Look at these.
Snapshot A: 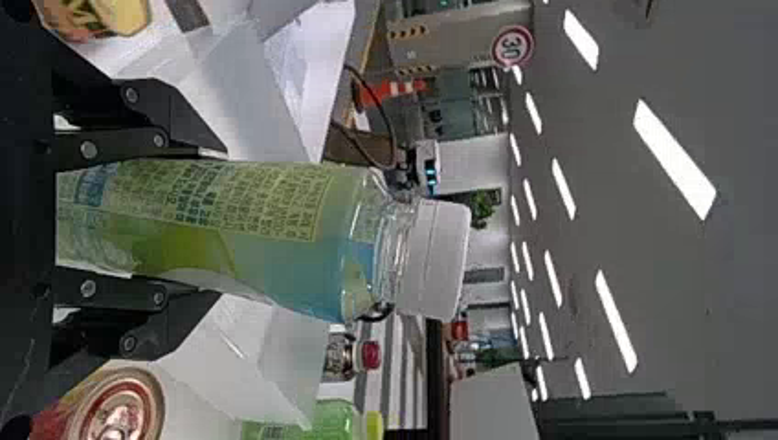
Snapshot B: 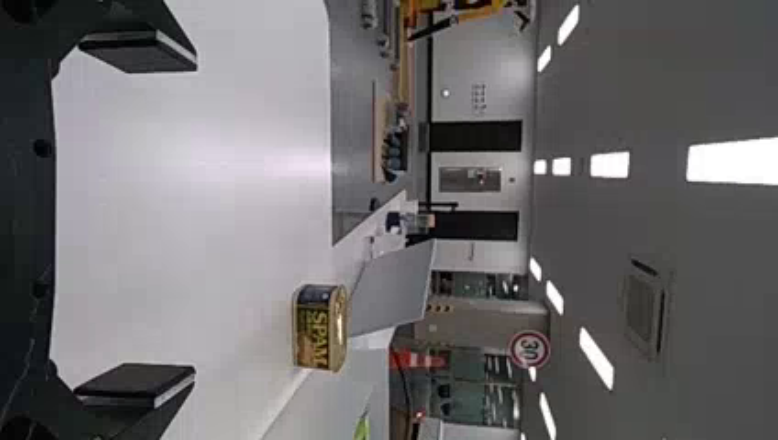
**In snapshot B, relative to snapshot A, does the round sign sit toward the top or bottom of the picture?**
bottom

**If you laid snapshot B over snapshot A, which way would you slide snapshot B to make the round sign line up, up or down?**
up

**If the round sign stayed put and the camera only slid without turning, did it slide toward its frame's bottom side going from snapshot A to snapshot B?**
no

